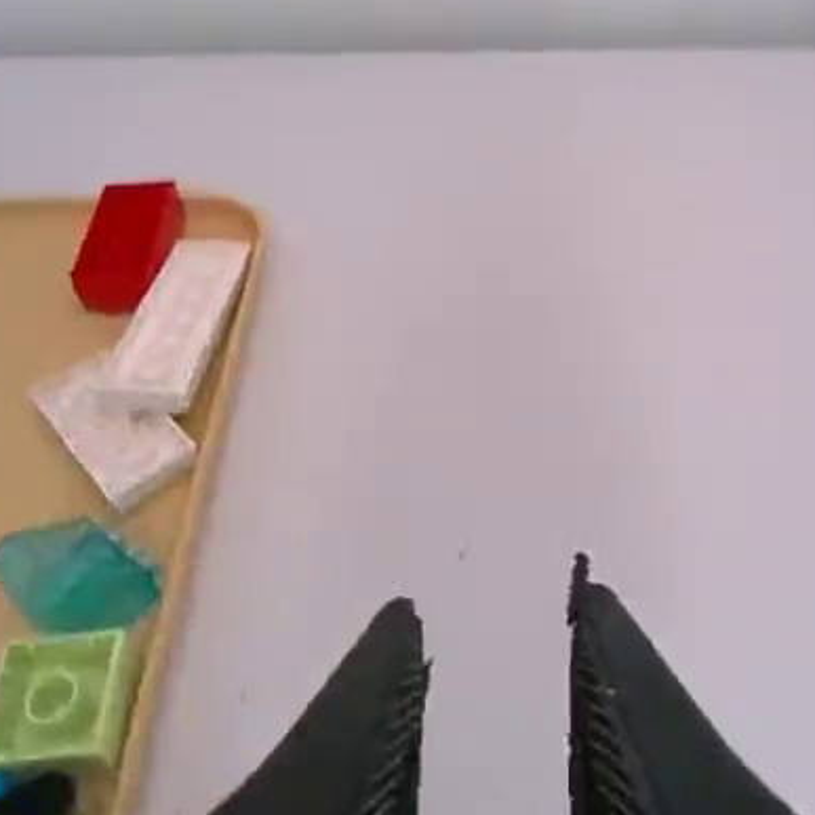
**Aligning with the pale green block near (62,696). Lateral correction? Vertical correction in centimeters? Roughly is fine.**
Left by 12 centimetres, down by 11 centimetres

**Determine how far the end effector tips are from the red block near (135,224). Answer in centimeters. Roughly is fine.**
31 centimetres

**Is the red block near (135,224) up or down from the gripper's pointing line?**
Down

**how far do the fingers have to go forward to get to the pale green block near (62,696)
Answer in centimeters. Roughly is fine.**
8 centimetres

